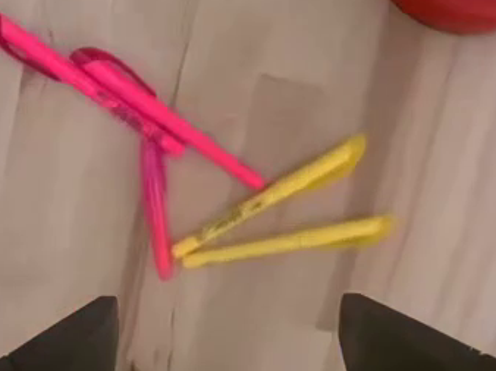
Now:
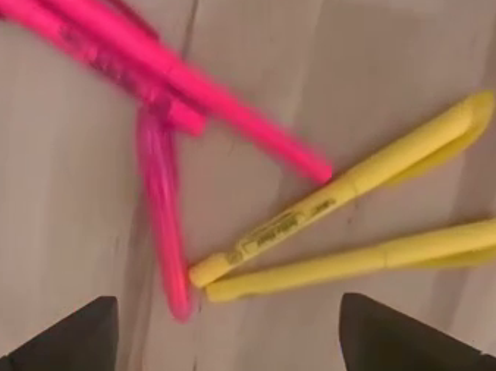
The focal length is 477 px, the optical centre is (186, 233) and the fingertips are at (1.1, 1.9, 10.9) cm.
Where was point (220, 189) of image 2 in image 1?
[192, 192]
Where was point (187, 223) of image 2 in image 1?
[170, 213]
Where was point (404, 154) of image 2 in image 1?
[309, 174]
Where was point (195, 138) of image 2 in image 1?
[177, 159]
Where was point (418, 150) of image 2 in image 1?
[318, 171]
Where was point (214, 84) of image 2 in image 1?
[190, 126]
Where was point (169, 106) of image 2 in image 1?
[161, 139]
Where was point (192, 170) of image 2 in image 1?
[175, 178]
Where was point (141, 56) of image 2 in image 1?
[145, 108]
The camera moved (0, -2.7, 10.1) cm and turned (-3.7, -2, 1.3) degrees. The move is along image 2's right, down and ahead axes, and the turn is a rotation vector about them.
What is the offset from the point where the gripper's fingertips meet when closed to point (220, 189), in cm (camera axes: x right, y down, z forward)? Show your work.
In image 1: (192, 192)
Lens distortion: small
With the camera's turn undone = (192, 192) rotated by (3.7, 2, -1.3) degrees = (207, 160)
Shift in y = 160 - 189 = -29 px
Pixels from centre = 160 - 233 = -73 px
Depth = (focal length × move down - pixels from centre × move ahead) / shift = (477 × (-2.7) - (-73) × 10.1) / (-29) = (-1287.9 - (-737.3)) / (-29) = -550.6 / (-29) = 19.0 cm
Right of the camera = (x - centre x) × depth / focal length = (220 - 186) × 19.0 / 477 = 1.4 cm
Down from the camera = (y - centre y) × depth / focal length = (189 - 233) × 19.0 / 477 = -1.8 cm
Offset = (right, down, depth) - fingertips = (1.4, -1.8, 19.0) - (1.1, 1.9, 10.9) = (0.3, -3.7, 8.1) cm
If I closed now, would that point be between the fingertips? no
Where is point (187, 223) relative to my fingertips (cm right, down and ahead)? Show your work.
In image 1: (170, 213)
Lens distortion: small
With the camera's turn undone = (170, 213) rotated by (3.7, 2, -1.3) degrees = (186, 182)
Shift in y = 182 - 223 = -41 px
Pixels from centre = 182 - 233 = -51 px
Depth = (focal length × move down - pixels from centre × move ahead) / shift = (477 × (-2.7) - (-51) × 10.1) / (-41) = (-1287.9 - (-515.1)) / (-41) = -772.8 / (-41) = 18.8 cm
Right of the camera = (x - centre x) × depth / focal length = (187 - 186) × 18.8 / 477 = 0.0 cm
Down from the camera = (y - centre y) × depth / focal length = (223 - 233) × 18.8 / 477 = -0.4 cm
Offset = (right, down, depth) - fingertips = (0.0, -0.4, 18.8) - (1.1, 1.9, 10.9) = (-1.1, -2.3, 7.9) cm
If I closed now, would that point be between the fingertips? no
